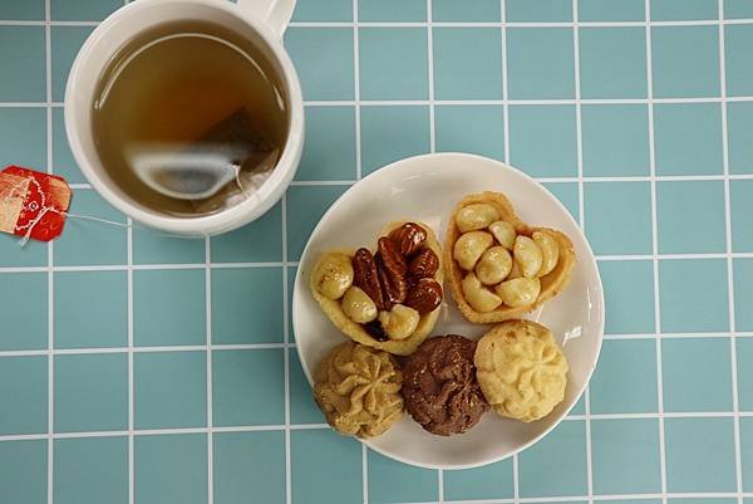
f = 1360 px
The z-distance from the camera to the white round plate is 26.7 in.
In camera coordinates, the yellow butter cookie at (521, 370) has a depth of 25.1 in.
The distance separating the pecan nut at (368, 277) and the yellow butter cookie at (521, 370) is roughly 3.3 in.
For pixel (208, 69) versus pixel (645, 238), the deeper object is pixel (645, 238).
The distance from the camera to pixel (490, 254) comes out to 25.3 in.
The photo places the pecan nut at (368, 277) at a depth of 25.4 in.
